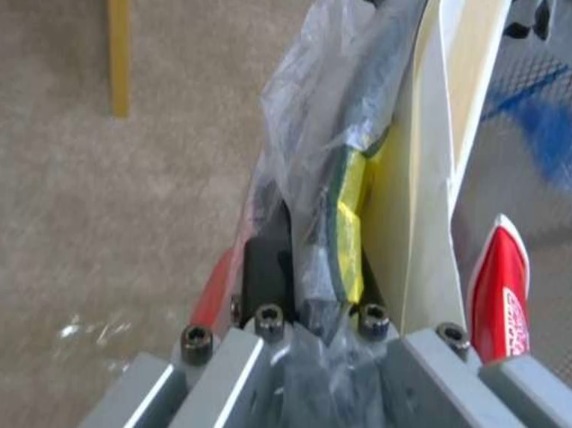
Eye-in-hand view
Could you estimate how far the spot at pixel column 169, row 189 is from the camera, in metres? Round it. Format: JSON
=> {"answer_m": 0.55}
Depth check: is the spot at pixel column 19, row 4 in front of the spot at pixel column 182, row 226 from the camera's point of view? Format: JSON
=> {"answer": false}
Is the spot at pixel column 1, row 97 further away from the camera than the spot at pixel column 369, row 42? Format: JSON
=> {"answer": true}
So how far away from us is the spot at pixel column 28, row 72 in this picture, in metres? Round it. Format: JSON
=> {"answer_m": 0.56}
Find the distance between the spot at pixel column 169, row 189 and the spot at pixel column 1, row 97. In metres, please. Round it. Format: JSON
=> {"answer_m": 0.27}
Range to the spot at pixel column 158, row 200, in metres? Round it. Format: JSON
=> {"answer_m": 0.53}
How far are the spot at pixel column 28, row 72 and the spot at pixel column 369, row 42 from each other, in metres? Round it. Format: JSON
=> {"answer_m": 0.63}
